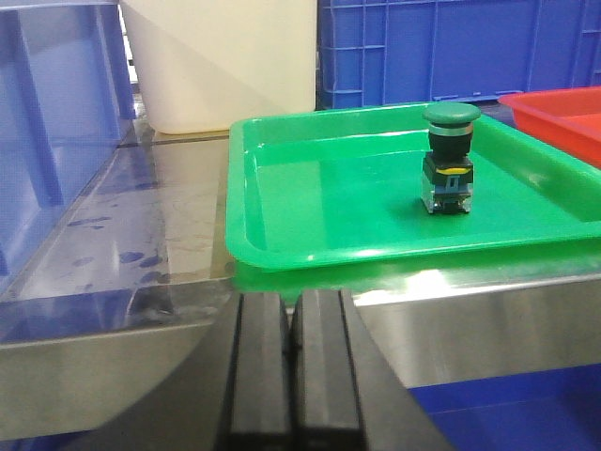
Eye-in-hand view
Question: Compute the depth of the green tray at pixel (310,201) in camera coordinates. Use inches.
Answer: It's 15.0 inches away.

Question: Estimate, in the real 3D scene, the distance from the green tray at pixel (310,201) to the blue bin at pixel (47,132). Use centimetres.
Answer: Roughly 20.8 centimetres in a straight line.

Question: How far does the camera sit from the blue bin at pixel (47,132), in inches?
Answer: Somewhere near 13.8 inches.

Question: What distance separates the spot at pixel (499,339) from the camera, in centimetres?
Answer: 23.9 centimetres from the camera.

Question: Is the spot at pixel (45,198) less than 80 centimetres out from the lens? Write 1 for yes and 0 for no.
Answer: 1

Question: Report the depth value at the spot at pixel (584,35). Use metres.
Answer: Looks like 0.616 metres.

